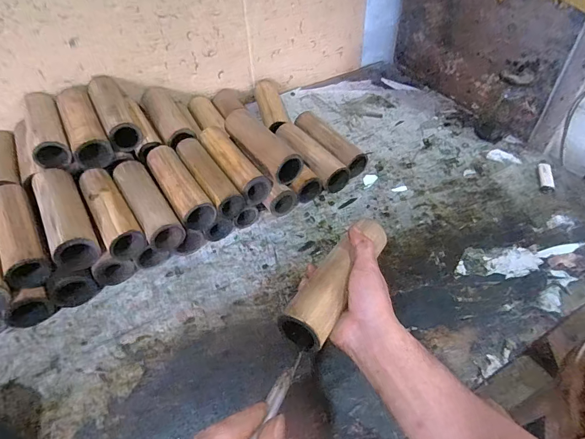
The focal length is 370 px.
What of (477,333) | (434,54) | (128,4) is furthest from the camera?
(434,54)

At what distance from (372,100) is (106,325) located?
28.63 inches

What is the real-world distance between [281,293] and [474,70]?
649mm

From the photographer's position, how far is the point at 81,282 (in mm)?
516

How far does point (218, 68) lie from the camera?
2.651 feet

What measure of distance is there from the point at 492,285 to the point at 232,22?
69.0cm

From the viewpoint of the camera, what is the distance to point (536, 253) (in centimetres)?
57.6

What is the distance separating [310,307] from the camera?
0.36 m

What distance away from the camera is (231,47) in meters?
0.80

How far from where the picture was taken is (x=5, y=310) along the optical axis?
0.50 metres

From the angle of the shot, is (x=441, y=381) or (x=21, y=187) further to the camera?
(x=21, y=187)

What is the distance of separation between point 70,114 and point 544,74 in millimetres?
840

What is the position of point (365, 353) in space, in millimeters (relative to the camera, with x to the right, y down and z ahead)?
(71, 130, 358)

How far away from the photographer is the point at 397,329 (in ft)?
1.16

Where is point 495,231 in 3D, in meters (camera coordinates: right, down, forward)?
(0.340, 0.021, 0.610)

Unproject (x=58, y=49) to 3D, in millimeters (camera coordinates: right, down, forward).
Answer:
(-404, -293, 654)

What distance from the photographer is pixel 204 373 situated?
0.46 m

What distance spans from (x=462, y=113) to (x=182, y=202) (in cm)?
65.7

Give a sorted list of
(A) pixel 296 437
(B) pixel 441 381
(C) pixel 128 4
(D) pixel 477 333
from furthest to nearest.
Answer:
(C) pixel 128 4, (D) pixel 477 333, (A) pixel 296 437, (B) pixel 441 381

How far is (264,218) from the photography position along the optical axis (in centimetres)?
65.1

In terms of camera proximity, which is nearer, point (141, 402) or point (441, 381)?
point (441, 381)

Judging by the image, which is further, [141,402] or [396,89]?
[396,89]

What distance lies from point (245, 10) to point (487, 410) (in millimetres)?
787
